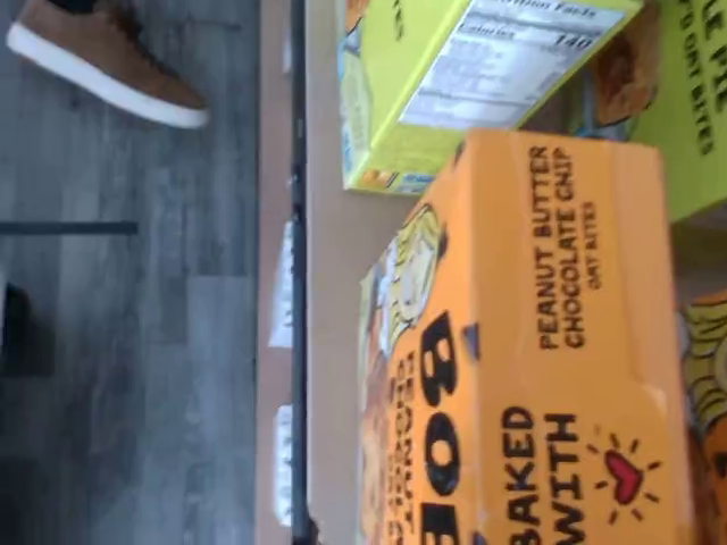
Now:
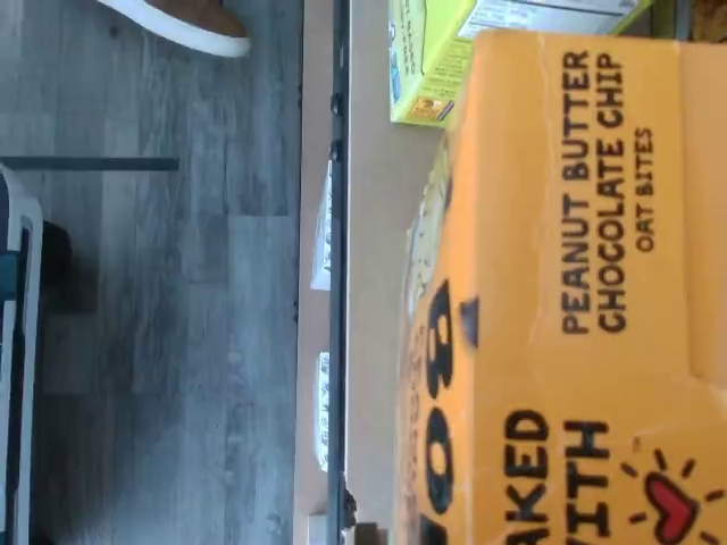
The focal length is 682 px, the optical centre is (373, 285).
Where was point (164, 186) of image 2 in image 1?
[123, 249]
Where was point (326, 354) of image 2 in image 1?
[285, 407]
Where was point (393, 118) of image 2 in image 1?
[345, 185]
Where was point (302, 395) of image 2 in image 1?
[261, 452]
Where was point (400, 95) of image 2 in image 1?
[351, 167]
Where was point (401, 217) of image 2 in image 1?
[355, 270]
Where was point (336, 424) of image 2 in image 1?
[300, 456]
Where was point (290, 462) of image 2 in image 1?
[249, 521]
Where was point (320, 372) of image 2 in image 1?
[279, 427]
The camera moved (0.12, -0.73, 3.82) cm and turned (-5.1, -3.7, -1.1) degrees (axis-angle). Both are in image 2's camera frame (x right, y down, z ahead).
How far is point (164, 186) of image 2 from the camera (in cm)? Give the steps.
Same point in image 1: (123, 249)
Lens distortion: small
Without the rotation = (123, 249) rotated by (5.1, 3.7, 1.1) degrees = (171, 185)
Disparity in x = 171 - 164 = 7 px, too small to triangulate
Depth: about 100.3 cm
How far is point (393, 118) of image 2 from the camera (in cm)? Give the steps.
Same point in image 1: (345, 185)
Lens distortion: small
Without the rotation = (345, 185) rotated by (5.1, 3.7, 1.1) degrees = (392, 122)
Disparity in y = 122 - 118 = 4 px, too small to triangulate
Depth: about 26.7 cm
